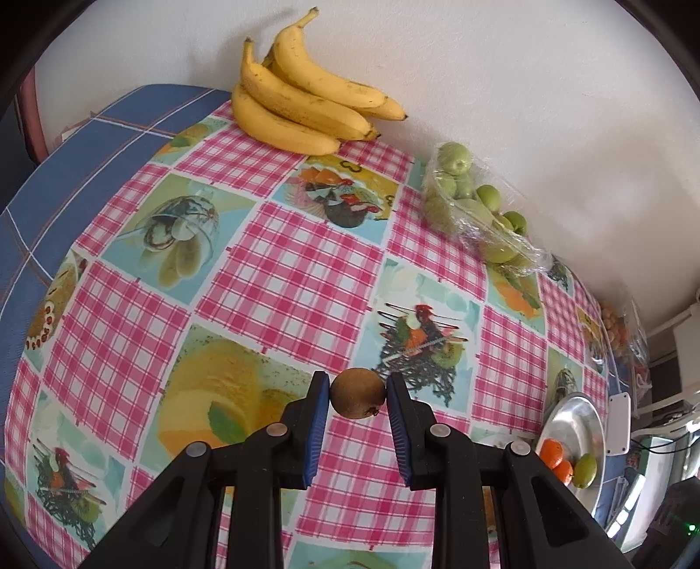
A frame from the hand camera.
**Work out how far the surface at <260, 311> is from the camera's viewpoint.**
19.2cm.

**Which object lies further away from the lens, the surface at <304, 360> or the surface at <277, 244>?**
The surface at <277, 244>.

**Give me the depth of the surface at <432, 114>.**
28.4cm.

**I'd like the distance from the camera to the surface at <411, 370>.**
21.3cm.

**Between the surface at <153, 379> and the surface at <530, 123>, what's closest to the camera?**
The surface at <153, 379>.

